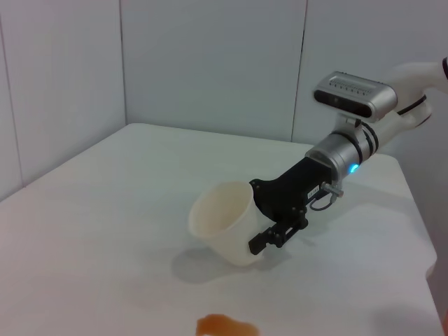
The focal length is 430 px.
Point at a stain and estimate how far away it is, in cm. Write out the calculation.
Position in the image: (215, 325)
Edge pixels: (197, 325), (252, 325)
Size in pixels = 252 - 197 = 55 px
Actual size ~ 5.3 cm
Depth = focal length * actual size / size in pixels = 430 * 5.3 / 55 = 41.4 cm
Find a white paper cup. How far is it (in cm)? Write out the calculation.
Position in the image: (222, 220)
Edge pixels: (217, 185), (232, 263)
Size in pixels = sqrt((232 - 217)**2 + (263 - 185)**2) = 79 px
Actual size ~ 9.2 cm
Depth = focal length * actual size / size in pixels = 430 * 9.2 / 79 = 50.1 cm
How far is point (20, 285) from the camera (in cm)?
44.2
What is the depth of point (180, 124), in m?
0.963
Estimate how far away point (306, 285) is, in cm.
47.6
